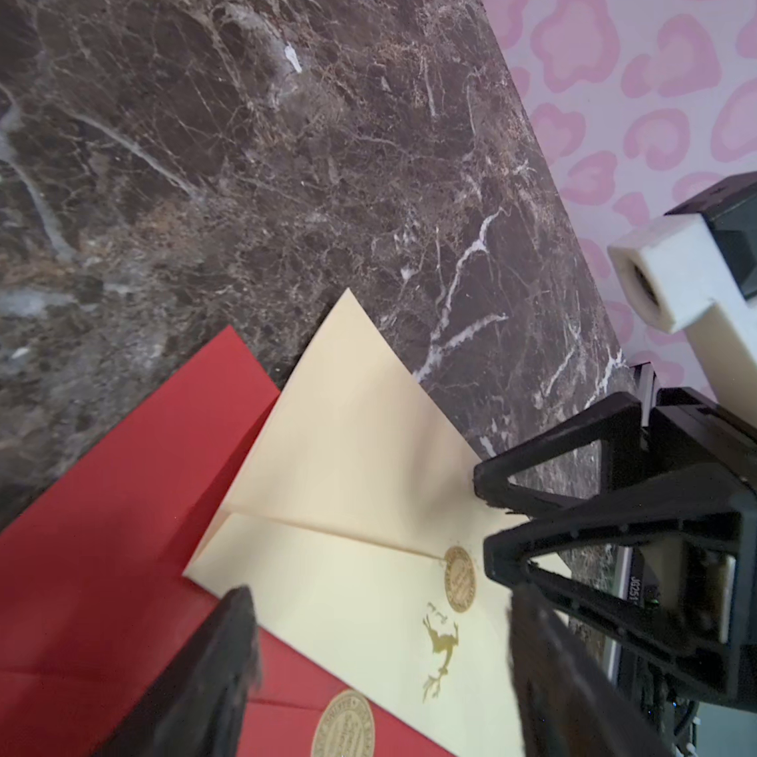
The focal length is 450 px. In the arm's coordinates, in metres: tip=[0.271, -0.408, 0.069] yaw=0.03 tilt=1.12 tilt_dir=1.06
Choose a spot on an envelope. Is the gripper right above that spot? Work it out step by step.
Envelope: at (351, 525)
Where the gripper would land: (250, 598)
Error right in the picture ≈ 0.036 m
Error up in the picture ≈ 0.020 m
Picture right, in the arm's axes = (cos(yaw), sin(yaw)) = (cos(0.03), sin(0.03)) = (1.000, 0.030)
Picture up, in the arm's axes = (-sin(yaw), cos(yaw)) = (-0.030, 1.000)
Move = error right × picture right + error up × picture up = 0.036 × (1.000, 0.030) + 0.020 × (-0.030, 1.000) = (0.035, 0.021) m
Goal = tip + move = (0.271, -0.408) + (0.035, 0.021) = (0.306, -0.387) m
Length of the move = √(0.035² + 0.021²) = 0.041 m
Lined up (within 0.02 m)? 0.041 ≥ 0.02, so no
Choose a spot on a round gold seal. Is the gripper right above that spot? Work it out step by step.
Round gold seal: at (458, 575)
Where the gripper would land: (250, 598)
Error right in the picture ≈ 0.100 m
Error up in the picture ≈ 0.004 m
Picture right, in the arm's axes = (cos(yaw), sin(yaw)) = (cos(0.03), sin(0.03)) = (1.000, 0.030)
Picture up, in the arm's axes = (-sin(yaw), cos(yaw)) = (-0.030, 1.000)
Move = error right × picture right + error up × picture up = 0.100 × (1.000, 0.030) + 0.004 × (-0.030, 1.000) = (0.100, 0.007) m
Goal = tip + move = (0.271, -0.408) + (0.100, 0.007) = (0.371, -0.401) m
Length of the move = √(0.100² + 0.007²) = 0.100 m
Lined up (within 0.02 m)? 0.100 ≥ 0.02, so no
